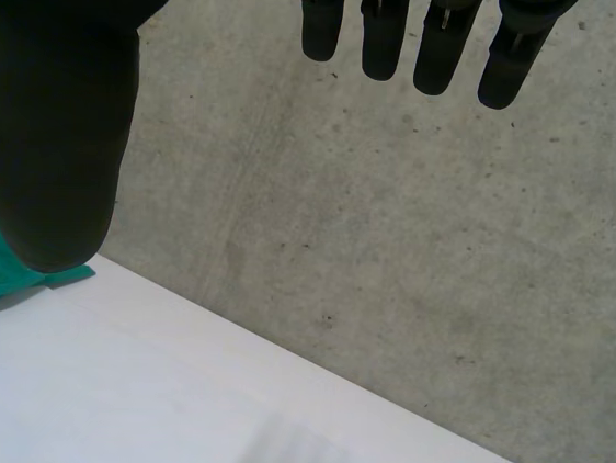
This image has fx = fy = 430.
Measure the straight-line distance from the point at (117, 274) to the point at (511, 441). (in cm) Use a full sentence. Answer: Between the point at (117, 274) and the point at (511, 441), the distance is 66.2 centimeters.
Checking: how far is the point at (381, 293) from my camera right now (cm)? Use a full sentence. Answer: The distance between the lens and the point at (381, 293) is 66.0 centimeters.
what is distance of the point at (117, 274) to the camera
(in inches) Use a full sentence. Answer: The point at (117, 274) has a depth from the camera of 28.1 inches.
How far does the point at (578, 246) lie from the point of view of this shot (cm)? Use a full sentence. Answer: In this image, the depth of the point at (578, 246) is roughly 59.2 centimeters.
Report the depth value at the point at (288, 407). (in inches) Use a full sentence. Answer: The estimated depth of the point at (288, 407) from the camera is 21.2 inches.
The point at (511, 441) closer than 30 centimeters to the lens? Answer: no
